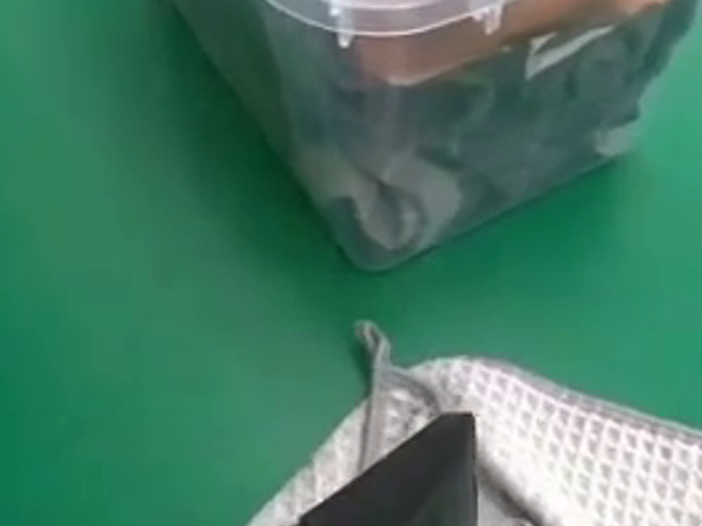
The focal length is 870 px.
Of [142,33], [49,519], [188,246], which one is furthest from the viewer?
[142,33]

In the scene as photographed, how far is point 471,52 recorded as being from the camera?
253 mm

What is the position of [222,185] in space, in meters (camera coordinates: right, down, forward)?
(-0.049, -0.031, 0.370)

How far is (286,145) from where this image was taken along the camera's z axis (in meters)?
0.351

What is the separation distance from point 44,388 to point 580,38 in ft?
0.709

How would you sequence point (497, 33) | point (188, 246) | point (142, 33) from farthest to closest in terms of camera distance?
point (142, 33), point (188, 246), point (497, 33)

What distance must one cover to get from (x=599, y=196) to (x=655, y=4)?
0.331ft

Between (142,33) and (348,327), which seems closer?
(348,327)

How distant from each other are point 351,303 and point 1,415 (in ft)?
0.400

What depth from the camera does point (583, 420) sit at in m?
0.296

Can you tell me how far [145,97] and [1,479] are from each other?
0.558ft

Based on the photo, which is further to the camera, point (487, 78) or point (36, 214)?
point (36, 214)

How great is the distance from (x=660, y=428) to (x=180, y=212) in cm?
20.4

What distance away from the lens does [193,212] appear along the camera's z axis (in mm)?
363

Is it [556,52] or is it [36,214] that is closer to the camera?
[556,52]

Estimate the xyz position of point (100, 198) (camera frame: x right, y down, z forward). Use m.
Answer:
(-0.094, -0.025, 0.368)

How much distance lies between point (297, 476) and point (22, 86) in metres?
0.213

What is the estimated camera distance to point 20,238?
0.358 m

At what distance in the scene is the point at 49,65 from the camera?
0.409 metres

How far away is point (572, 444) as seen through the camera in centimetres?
29.1

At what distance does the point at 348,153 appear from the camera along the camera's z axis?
29.4cm

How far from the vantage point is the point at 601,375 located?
0.316 meters

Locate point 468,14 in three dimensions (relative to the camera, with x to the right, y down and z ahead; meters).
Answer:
(0.030, -0.061, 0.215)
